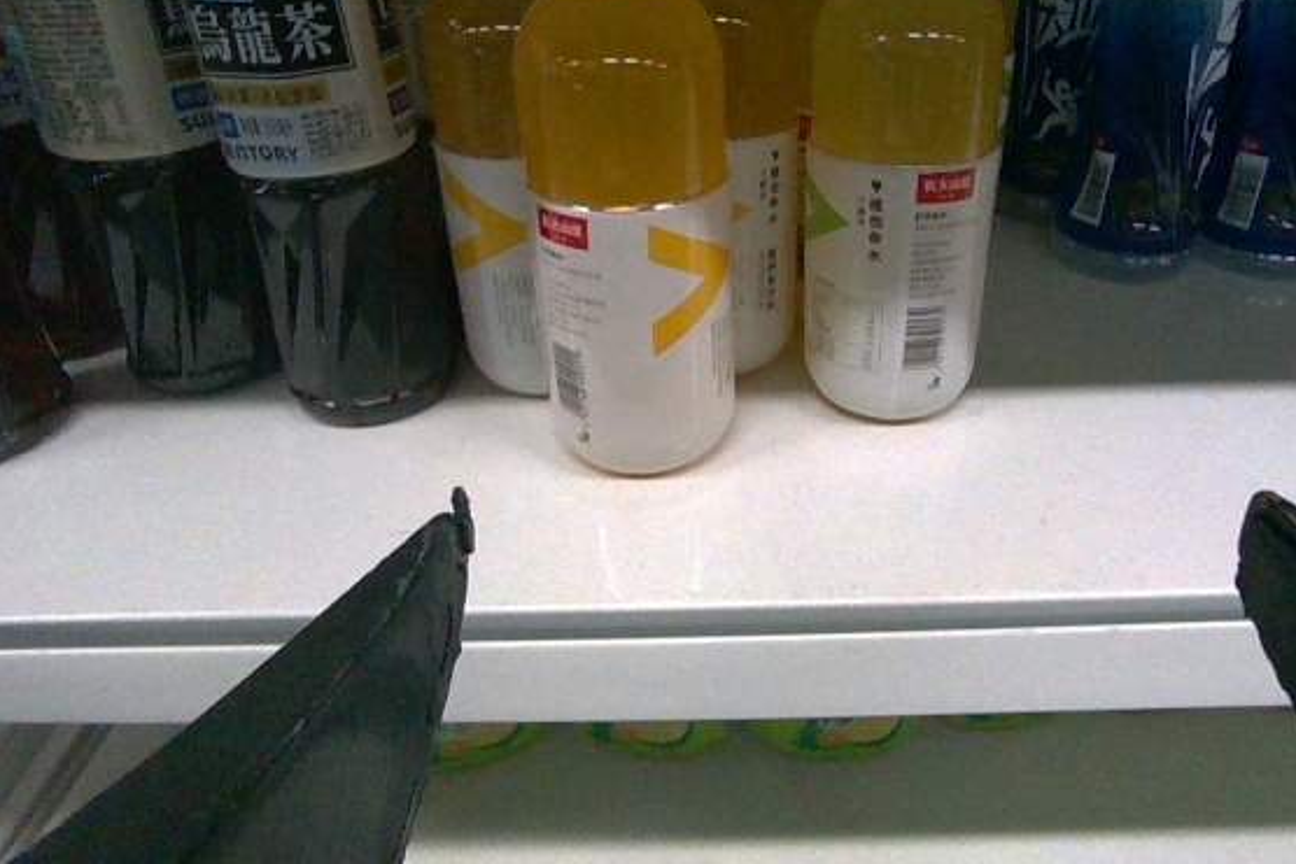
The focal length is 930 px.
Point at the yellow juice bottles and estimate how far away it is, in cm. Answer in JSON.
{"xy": [625, 187], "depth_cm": 26.8}
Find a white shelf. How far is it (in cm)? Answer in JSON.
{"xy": [1092, 480], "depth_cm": 31.9}
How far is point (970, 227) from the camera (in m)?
0.317
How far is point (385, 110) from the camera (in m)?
0.305
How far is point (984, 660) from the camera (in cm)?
28.0
